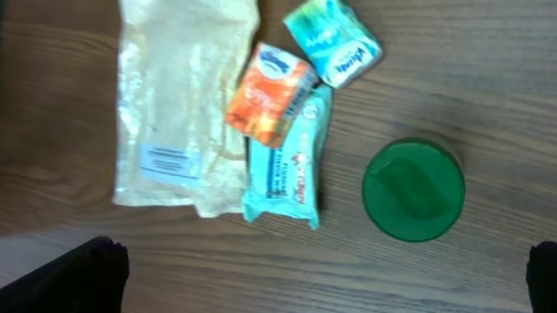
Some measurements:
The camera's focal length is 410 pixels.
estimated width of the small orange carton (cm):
5.3
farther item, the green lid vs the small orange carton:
small orange carton
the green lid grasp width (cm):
6.4
